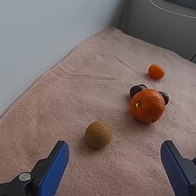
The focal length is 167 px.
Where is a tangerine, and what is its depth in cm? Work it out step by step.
Position in the image: (147, 105)
Endpoints: (139, 121), (155, 90)
Size in pixels = sqrt((155 - 139)^2 + (121 - 90)^2) = 35 px
Real size ≈ 4.1 cm
Depth = focal length * real size / size in pixels = 167 * 4.1 / 35 = 19.6 cm
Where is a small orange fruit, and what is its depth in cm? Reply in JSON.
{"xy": [156, 71], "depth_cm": 27.4}
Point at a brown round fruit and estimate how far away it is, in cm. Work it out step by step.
Position in the image: (97, 134)
Endpoints: (98, 121), (98, 149)
Size in pixels = 149 - 121 = 28 px
Real size ≈ 2.7 cm
Depth = focal length * real size / size in pixels = 167 * 2.7 / 28 = 16.1 cm
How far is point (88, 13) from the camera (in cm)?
25.0
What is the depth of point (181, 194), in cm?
7.1
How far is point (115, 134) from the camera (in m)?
0.17
